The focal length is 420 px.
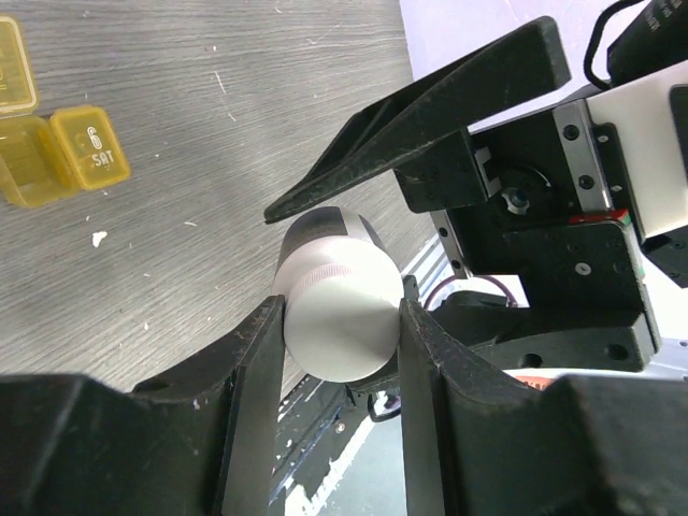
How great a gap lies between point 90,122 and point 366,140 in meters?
0.15

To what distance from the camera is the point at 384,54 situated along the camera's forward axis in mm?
546

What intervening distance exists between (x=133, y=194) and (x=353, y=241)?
181mm

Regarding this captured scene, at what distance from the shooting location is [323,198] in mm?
168

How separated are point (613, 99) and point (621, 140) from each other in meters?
0.01

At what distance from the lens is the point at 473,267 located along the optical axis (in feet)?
0.73

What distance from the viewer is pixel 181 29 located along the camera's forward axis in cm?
29.4

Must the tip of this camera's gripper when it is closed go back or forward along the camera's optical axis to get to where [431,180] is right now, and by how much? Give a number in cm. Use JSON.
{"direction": "forward", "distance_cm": 5.2}

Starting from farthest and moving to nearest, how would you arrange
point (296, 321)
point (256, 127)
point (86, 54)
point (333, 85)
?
point (333, 85), point (256, 127), point (86, 54), point (296, 321)

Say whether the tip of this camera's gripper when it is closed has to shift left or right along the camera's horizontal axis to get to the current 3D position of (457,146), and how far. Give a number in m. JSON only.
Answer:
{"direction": "right", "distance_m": 0.051}

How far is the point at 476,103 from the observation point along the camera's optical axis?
14.6 centimetres

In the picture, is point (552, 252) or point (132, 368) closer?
point (132, 368)

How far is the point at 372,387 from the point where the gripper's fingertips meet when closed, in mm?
63

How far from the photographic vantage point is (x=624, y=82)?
18.6 centimetres

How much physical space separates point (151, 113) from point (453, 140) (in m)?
0.20

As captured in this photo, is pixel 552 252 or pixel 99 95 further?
pixel 99 95

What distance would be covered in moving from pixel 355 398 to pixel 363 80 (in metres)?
0.37

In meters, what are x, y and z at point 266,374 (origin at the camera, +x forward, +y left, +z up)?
(0.119, 0.022, -0.033)

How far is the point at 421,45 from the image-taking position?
24.96 inches

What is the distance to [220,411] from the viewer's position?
81 millimetres

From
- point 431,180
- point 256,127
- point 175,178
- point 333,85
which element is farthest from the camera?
point 333,85

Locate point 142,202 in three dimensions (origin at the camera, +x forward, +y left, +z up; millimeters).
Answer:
(269, 129, 37)

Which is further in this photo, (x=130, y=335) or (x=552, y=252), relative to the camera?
(x=130, y=335)

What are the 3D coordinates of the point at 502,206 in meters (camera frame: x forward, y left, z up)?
(0.195, -0.073, 0.024)

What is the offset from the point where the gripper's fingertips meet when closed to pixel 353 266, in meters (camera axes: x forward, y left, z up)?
(-0.012, -0.005, 0.015)

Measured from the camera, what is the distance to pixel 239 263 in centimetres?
33.5

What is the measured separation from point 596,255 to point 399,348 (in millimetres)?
91
